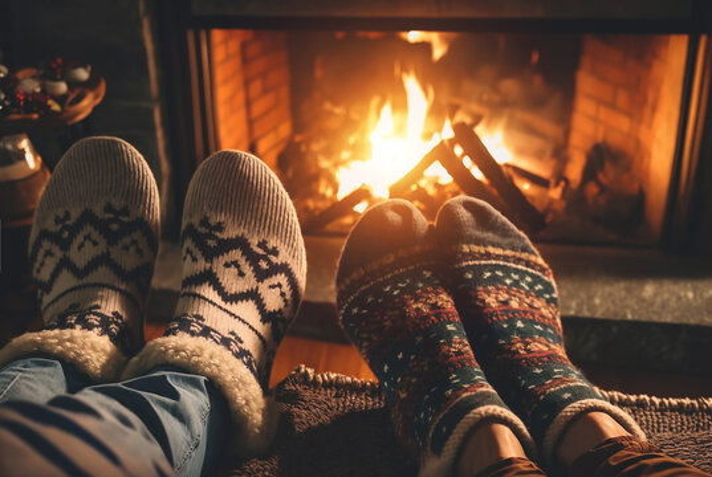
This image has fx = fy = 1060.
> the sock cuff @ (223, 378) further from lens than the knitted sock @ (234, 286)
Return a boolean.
false
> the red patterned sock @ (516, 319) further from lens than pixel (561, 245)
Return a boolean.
false
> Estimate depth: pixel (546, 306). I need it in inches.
About 45.0in.
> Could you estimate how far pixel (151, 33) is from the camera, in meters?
Looks like 1.271m.
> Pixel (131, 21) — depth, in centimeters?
Approximately 124.9cm.
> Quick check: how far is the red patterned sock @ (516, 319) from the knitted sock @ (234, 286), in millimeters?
Around 294mm, point to point.
